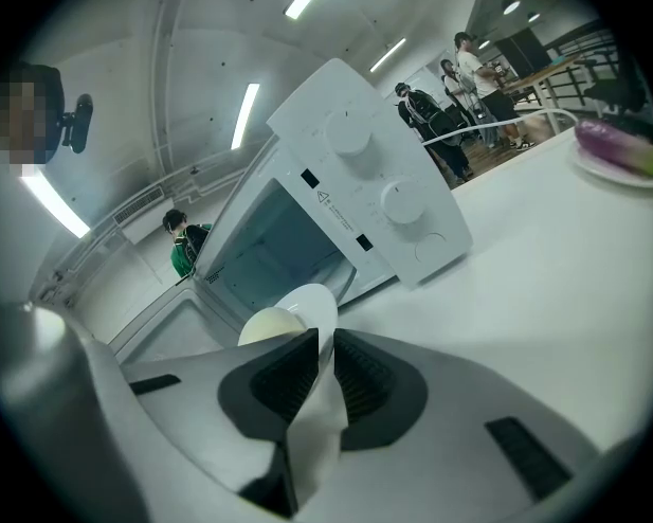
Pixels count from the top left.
**Can you tell how far the point at (231, 314) is from the camera?
A: 66.2 centimeters
B: 31.1 centimeters**
B

**What depth would a depth sensor at the camera report for the point at (191, 197)?
A: 239.3 centimeters
B: 123.7 centimeters**
A

**How far back from the lens is the point at (298, 112)?
A: 18.8 centimeters
B: 11.0 centimeters**
B

